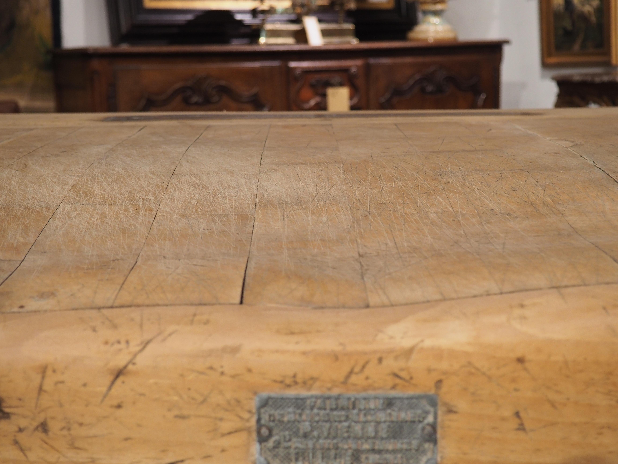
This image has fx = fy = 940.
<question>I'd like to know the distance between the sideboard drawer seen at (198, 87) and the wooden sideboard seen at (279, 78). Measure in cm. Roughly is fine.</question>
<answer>35 cm</answer>
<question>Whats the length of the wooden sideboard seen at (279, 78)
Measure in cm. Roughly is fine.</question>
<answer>190 cm</answer>
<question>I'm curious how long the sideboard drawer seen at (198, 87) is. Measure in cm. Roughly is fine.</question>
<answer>73 cm</answer>
